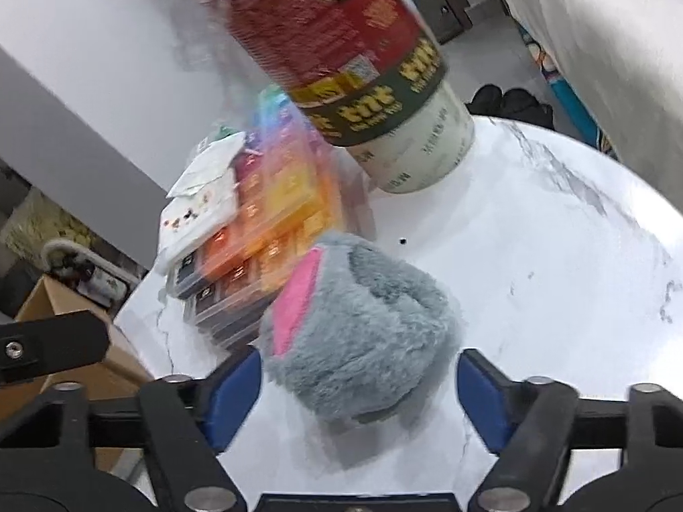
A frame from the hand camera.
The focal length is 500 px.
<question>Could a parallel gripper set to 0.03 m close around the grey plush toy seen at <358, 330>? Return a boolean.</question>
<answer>False</answer>
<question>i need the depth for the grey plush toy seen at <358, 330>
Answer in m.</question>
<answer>Approx. 0.204 m</answer>
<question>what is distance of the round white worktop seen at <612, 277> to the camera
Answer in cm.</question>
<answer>Approx. 20.8 cm</answer>
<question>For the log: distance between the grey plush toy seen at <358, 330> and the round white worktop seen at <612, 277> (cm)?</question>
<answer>Approx. 11.8 cm</answer>
